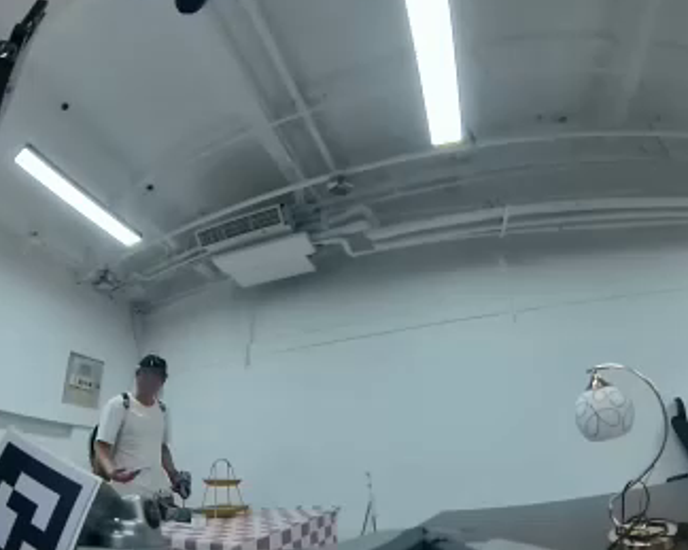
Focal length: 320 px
Find the distance between the lamp at pixel (604,413) and the camera. Approximately 0.43 m
What's the camera depth reading for the spot at (332,417)? Approximately 2.46 m
Along the viewing direction, how far away is the spot at (523,364)? Approximately 2.10 m
depth of the spot at (427,224) Approximately 2.41 m
Give the depth of the spot at (427,342) relative to the camera. Approximately 2.49 m
camera to the spot at (572,308) distance pls Approximately 2.17 m
The spot at (427,224) from the lamp at pixel (604,413), distance? Approximately 2.08 m
